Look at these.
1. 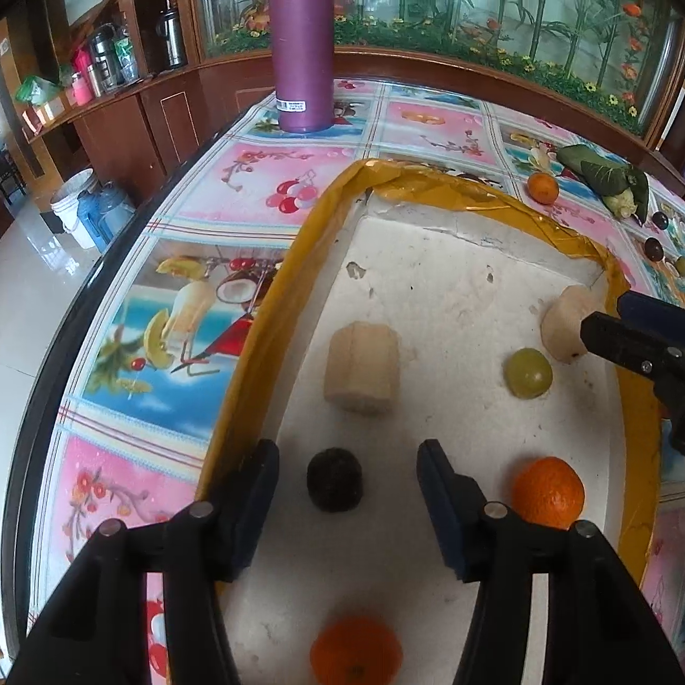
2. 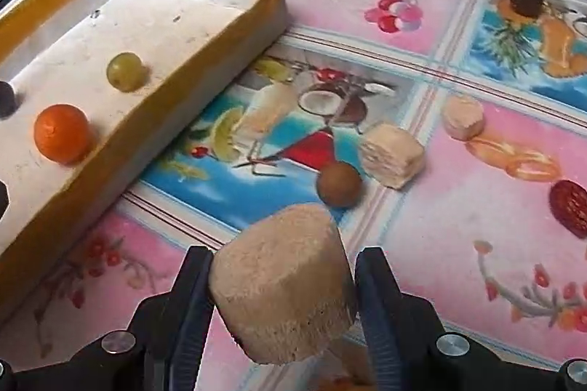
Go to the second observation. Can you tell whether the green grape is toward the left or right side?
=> left
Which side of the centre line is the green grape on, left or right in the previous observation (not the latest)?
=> right
